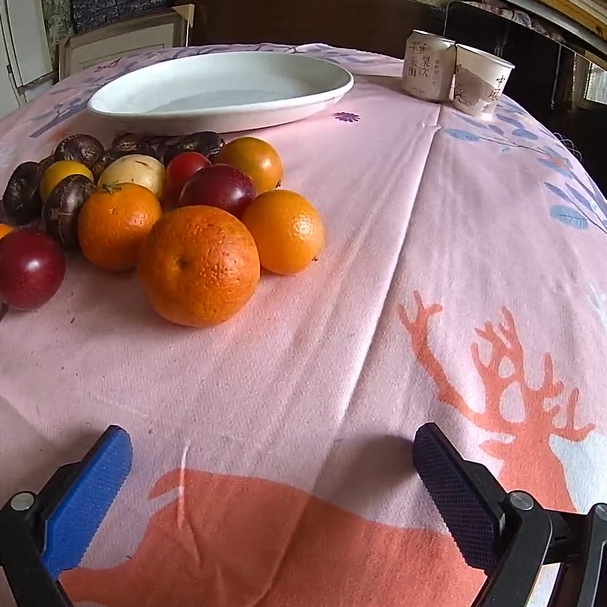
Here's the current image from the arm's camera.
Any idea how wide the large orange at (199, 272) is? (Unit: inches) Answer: roughly 1.8 in
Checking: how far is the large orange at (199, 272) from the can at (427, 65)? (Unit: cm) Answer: roughly 39.7 cm
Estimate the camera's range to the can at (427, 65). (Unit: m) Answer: roughly 0.289 m
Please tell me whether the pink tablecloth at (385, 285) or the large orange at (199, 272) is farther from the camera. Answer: the pink tablecloth
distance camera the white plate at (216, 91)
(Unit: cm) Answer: roughly 30.8 cm
